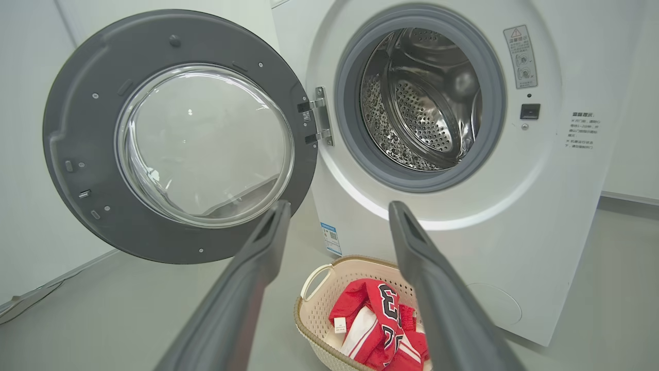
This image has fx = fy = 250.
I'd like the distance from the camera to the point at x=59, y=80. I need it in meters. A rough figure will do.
The z-distance from the camera to the point at x=59, y=80 is 0.33 meters.
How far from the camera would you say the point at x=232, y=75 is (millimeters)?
In this image, the depth of the point at x=232, y=75 is roughly 446 millimeters.
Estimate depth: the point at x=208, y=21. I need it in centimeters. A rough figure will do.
The range from the camera to the point at x=208, y=21 is 40 centimeters.
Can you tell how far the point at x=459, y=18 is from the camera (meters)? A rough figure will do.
Relative to the camera, the point at x=459, y=18 sits at a depth of 0.34 meters.
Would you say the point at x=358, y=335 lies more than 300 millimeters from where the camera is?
Yep
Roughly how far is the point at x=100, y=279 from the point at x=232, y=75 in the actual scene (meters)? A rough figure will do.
From the point at x=100, y=279 to the point at x=232, y=75 it is 1.20 meters.
